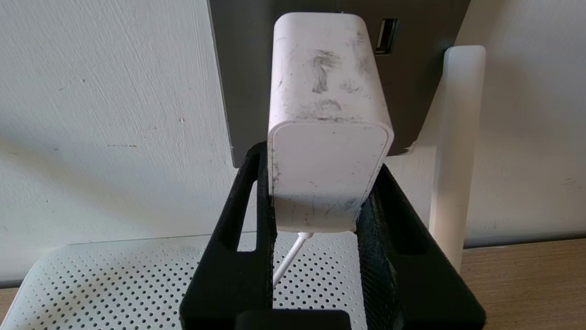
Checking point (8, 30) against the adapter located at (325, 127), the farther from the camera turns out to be point (8, 30).
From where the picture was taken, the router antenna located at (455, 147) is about 13.6 centimetres away.
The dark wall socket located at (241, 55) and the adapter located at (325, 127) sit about 5.7 centimetres from each other.
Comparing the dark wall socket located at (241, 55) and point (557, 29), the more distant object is point (557, 29).
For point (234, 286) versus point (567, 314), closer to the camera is point (234, 286).
